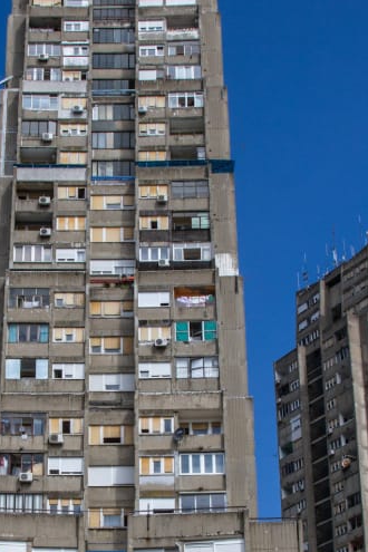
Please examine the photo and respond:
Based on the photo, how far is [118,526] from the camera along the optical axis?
234ft

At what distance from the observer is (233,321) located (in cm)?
7701

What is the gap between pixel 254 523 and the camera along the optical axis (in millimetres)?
62869

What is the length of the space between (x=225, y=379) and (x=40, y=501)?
13.0 metres

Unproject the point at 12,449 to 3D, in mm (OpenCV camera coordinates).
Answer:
(-9844, 9977, 71883)

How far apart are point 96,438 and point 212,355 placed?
27.9ft

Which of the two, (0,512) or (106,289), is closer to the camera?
(0,512)

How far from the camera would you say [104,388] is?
75.9m

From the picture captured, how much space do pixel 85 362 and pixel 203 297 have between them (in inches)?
330

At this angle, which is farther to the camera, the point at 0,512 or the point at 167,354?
the point at 167,354

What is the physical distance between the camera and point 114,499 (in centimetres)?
7213

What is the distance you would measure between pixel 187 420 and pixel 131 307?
9.15m

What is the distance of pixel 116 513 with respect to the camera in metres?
71.6

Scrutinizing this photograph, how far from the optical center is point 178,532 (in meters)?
62.5

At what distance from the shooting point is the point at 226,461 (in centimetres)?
7157

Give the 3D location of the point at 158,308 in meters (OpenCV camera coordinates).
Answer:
(-1.53, 1.98, 77.24)

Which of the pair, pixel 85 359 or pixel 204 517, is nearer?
pixel 204 517

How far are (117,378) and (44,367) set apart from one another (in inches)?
178

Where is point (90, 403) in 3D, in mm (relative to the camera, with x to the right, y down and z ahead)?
(-5559, 7584, 75185)

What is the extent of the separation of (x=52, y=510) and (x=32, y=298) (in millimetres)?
13745

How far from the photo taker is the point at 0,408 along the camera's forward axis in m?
72.8
